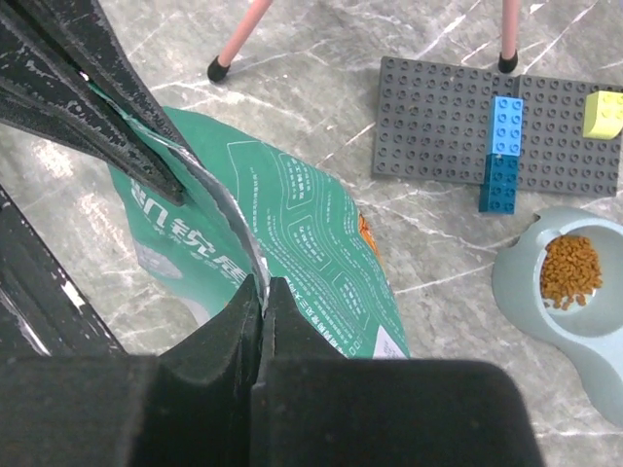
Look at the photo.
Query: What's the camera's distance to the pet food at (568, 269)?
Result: 504 millimetres.
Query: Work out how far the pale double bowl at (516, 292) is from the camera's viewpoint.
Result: 480 millimetres.
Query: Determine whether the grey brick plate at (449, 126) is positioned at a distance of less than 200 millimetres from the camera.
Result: No.
